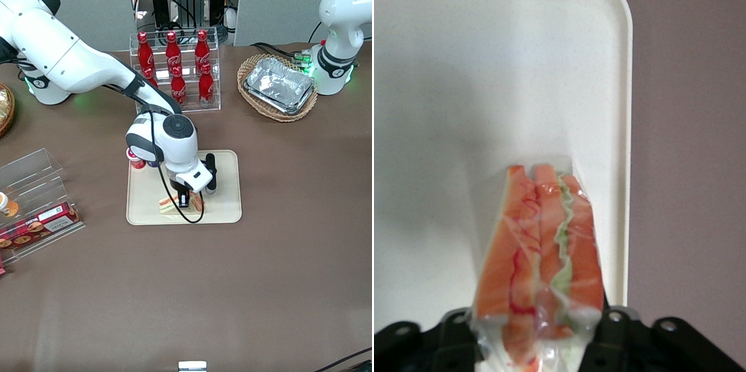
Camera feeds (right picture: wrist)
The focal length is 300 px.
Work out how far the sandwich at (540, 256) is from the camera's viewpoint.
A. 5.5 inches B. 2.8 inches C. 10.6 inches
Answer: A
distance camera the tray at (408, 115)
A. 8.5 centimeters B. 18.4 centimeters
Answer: B
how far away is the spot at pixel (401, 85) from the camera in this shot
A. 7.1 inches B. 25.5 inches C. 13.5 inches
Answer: A
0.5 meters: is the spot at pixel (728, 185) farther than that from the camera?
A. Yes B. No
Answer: B
